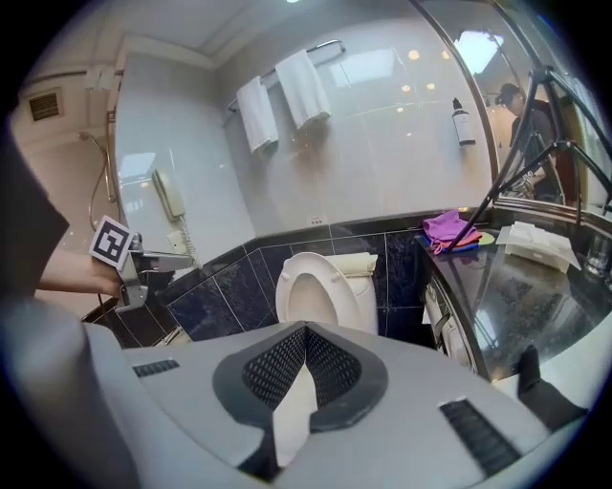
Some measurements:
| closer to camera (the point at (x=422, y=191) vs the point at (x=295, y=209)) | the point at (x=422, y=191) |
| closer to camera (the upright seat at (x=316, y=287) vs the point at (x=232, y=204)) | the upright seat at (x=316, y=287) |
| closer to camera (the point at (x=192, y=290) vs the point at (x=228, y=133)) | the point at (x=192, y=290) |
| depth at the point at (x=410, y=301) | 599 mm |
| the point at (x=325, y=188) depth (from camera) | 570 mm |
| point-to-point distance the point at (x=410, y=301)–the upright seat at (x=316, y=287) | 491 mm |
